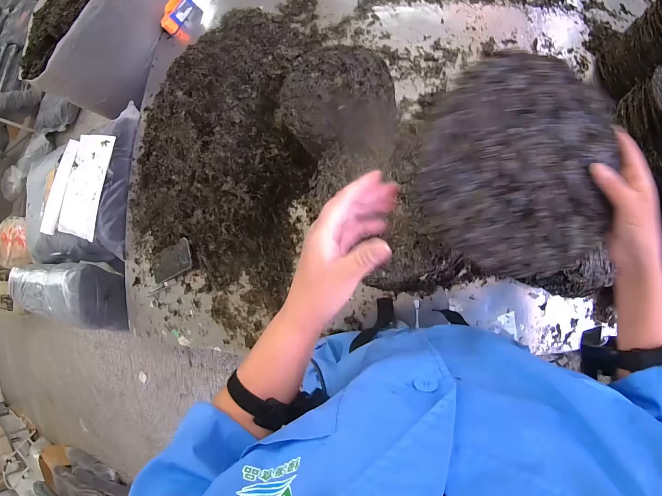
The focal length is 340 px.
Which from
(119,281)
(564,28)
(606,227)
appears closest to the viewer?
(606,227)

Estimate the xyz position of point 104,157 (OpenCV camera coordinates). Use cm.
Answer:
(-65.9, -24.3, 77.4)

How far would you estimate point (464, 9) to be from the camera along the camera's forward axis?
617 mm

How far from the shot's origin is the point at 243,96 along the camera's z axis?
0.71 meters

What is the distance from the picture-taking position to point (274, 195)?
69.2 cm

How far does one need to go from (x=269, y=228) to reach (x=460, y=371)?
52.8cm

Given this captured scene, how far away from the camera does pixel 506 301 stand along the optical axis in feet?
1.92

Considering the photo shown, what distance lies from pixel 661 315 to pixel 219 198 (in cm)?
77.6

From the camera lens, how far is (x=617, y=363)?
0.23 m

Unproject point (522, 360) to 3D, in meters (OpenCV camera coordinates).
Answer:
(0.174, 0.108, 0.262)

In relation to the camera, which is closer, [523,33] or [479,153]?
[479,153]

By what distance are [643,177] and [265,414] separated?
42.8 cm

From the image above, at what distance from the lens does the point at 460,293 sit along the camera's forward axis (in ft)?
2.01

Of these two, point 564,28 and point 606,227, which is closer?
point 606,227

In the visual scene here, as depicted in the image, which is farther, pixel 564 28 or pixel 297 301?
pixel 564 28

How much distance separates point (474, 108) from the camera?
0.24 metres

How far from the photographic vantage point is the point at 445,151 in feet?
0.84

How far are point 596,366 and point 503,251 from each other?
7.26 inches

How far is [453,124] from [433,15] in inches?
24.36

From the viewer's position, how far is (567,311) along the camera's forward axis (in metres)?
0.54

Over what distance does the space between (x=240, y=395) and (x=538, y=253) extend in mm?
307

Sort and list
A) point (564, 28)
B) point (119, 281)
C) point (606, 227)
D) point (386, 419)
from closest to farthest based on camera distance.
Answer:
point (386, 419) < point (606, 227) < point (564, 28) < point (119, 281)

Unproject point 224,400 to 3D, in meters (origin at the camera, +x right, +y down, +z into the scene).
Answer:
(-0.108, 0.151, 0.296)
